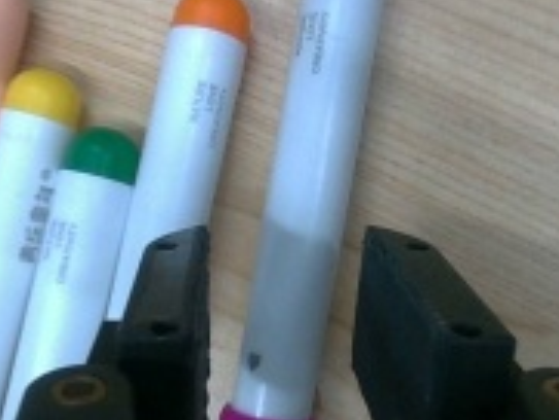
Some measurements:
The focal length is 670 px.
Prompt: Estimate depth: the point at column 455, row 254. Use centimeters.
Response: 12.9

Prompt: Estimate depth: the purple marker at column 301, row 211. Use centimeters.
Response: 11.9

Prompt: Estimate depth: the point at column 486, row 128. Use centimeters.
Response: 13.1

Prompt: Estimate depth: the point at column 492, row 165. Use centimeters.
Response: 13.1

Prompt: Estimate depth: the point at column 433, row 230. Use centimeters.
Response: 13.0

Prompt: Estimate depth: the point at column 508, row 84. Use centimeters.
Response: 13.2

